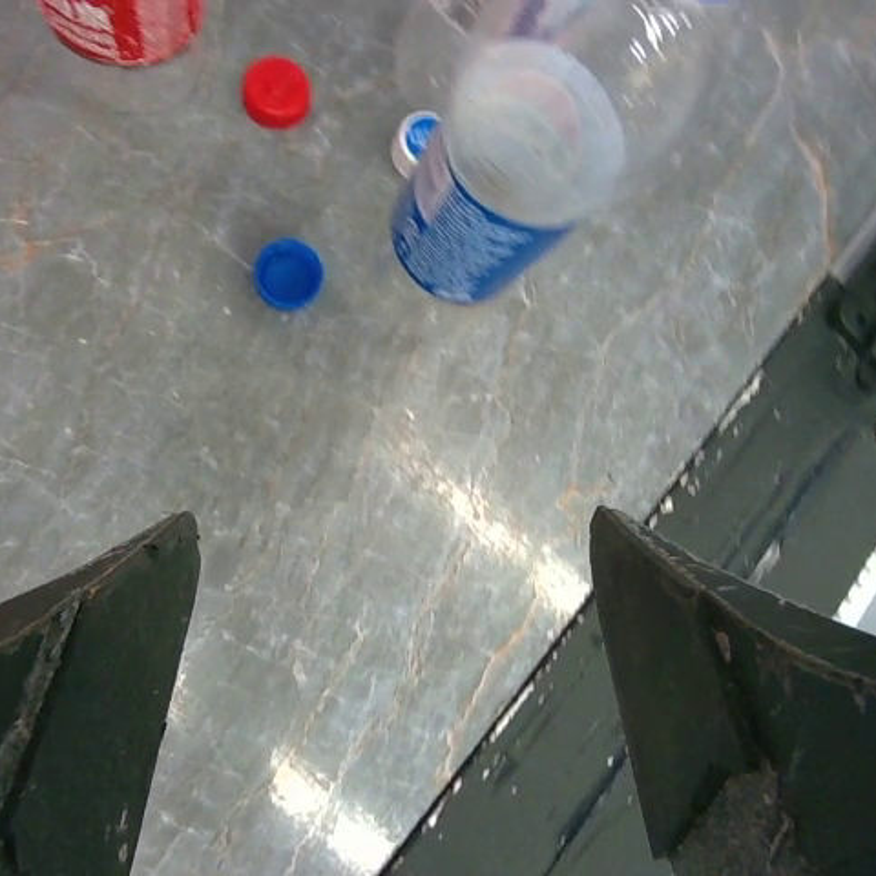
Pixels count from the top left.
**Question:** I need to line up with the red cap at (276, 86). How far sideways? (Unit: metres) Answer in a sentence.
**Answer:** The side offset from the fingertips to the red cap at (276, 86) works out to 0.056 metres to the left.

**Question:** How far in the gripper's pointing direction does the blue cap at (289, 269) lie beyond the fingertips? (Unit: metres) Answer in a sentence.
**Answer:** For the fingertips to be even with the blue cap at (289, 269), the arm must advance 0.190 metres.

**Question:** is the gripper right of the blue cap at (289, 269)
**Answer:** Yep.

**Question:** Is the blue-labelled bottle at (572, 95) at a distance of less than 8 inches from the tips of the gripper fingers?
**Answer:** Yep.

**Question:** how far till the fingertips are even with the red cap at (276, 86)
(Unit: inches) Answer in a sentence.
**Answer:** The red cap at (276, 86) lies ahead of the gripper tips, along the gripper axis, by 10.1 inches.

